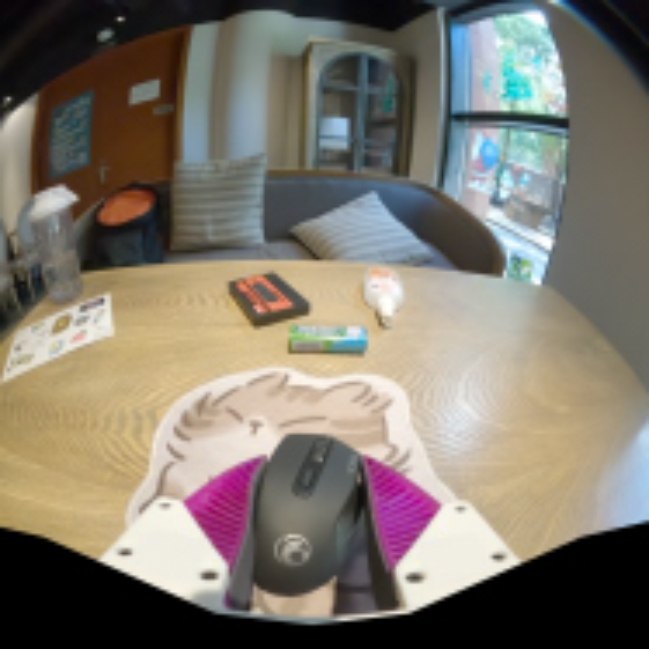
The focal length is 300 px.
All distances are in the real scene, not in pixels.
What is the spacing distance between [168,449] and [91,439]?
86 millimetres

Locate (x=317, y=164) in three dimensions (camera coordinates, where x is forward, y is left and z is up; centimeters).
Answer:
(214.2, 4.3, 125.2)

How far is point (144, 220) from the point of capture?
104.4cm

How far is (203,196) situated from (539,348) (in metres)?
1.31

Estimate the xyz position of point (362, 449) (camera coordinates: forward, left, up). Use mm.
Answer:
(231, -32, -100)

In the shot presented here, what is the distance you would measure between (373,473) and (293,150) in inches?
109.98

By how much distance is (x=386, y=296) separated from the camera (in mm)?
419

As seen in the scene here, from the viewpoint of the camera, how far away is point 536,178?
1.15m

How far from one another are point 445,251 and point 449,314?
97.4 centimetres

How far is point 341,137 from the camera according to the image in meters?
2.03

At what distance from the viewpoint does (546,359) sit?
14.14 inches

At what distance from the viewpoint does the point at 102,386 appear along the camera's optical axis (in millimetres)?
259

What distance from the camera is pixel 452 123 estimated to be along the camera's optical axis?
1.64m

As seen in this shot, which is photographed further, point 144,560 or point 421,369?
point 421,369

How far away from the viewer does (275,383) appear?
11.40 inches

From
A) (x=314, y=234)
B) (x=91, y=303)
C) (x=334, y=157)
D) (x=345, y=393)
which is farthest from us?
(x=334, y=157)

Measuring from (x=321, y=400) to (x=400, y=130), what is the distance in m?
2.60

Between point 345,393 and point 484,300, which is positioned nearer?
point 345,393

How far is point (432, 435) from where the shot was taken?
0.806 ft

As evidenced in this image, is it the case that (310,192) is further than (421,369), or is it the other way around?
(310,192)

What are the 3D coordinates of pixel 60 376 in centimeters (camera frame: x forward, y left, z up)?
(26.0, 32.3, -5.5)

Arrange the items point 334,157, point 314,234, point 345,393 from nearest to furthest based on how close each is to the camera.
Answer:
point 345,393 → point 314,234 → point 334,157

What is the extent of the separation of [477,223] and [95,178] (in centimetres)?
331.4
